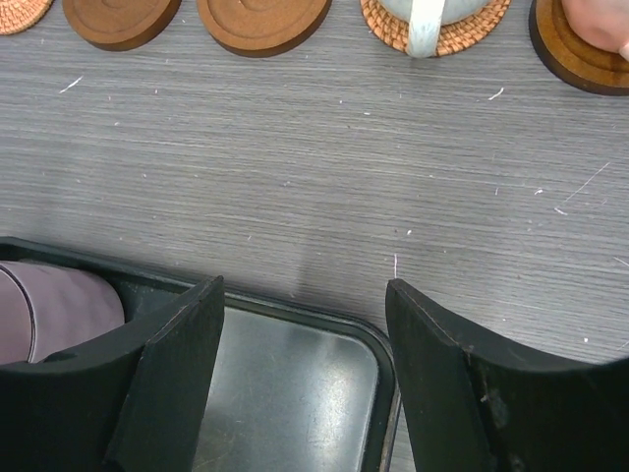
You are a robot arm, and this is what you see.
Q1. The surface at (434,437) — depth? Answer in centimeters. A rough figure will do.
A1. About 9 cm.

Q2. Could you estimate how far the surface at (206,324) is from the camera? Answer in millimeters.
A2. I'd say 128 mm.

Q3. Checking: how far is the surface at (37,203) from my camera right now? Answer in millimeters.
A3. The depth is 321 mm.

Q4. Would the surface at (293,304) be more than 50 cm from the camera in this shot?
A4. no

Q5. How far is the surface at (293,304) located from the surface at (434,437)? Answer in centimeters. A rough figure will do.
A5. The distance is about 16 cm.

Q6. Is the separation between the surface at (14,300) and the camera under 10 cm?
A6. no

